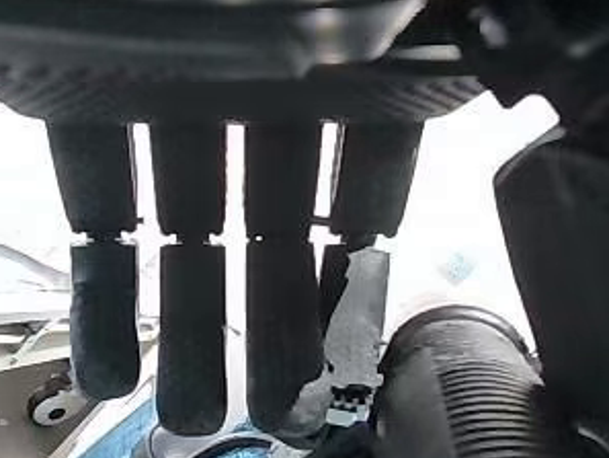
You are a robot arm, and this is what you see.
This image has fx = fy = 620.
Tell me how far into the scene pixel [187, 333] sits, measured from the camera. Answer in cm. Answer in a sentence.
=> It's roughly 11.7 cm from the lens.
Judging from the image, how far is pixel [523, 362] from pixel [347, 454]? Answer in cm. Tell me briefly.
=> Looks like 4.5 cm.
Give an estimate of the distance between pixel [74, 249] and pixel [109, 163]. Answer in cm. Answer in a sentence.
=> I'd say 1.9 cm.
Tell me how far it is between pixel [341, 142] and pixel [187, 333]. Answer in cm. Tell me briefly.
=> Best guess: 4.6 cm.
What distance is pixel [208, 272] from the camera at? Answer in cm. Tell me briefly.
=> Estimated at 11.9 cm.
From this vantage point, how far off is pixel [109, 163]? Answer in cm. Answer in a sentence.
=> That's 11.2 cm.
